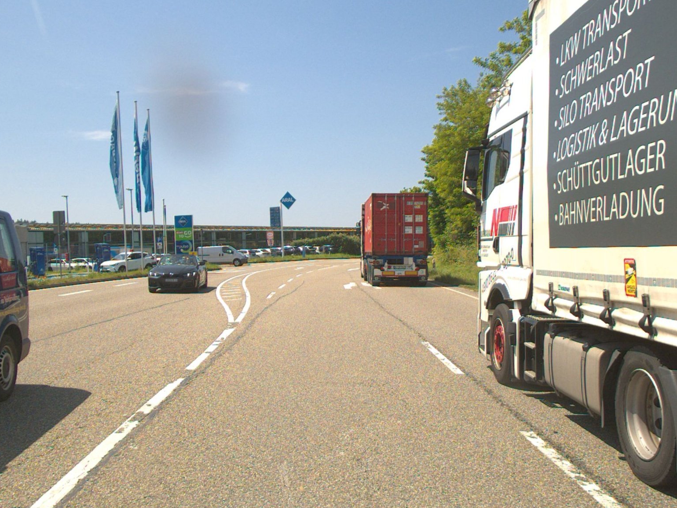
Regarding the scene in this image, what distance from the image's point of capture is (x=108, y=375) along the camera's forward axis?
8.65 metres

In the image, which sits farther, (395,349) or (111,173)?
(111,173)

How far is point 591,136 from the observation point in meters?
5.62

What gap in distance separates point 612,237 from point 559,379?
6.68ft

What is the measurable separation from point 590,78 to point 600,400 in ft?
7.97

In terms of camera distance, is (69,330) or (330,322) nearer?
(69,330)

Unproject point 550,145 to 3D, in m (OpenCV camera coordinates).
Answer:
(2.02, -0.98, 6.82)

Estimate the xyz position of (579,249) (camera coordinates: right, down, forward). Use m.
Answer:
(1.95, -0.04, 5.83)

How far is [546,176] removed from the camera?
707 cm

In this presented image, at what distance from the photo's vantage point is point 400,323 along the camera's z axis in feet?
51.5

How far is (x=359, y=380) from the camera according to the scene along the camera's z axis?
8.57 m

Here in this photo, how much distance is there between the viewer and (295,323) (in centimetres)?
1531

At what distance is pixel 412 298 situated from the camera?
2472cm

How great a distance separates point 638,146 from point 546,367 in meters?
2.83

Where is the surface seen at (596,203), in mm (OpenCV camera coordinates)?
(1964, -369, 5468)

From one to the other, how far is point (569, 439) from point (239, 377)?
13.3 ft

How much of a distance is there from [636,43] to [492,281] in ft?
14.4

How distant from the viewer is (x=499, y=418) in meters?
6.78

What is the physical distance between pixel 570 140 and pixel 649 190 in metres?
1.67

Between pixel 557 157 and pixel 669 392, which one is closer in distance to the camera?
pixel 669 392

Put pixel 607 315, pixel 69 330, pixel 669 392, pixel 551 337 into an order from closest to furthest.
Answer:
pixel 669 392 < pixel 607 315 < pixel 551 337 < pixel 69 330

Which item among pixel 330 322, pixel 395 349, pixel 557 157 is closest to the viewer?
pixel 557 157

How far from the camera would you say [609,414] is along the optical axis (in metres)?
5.51
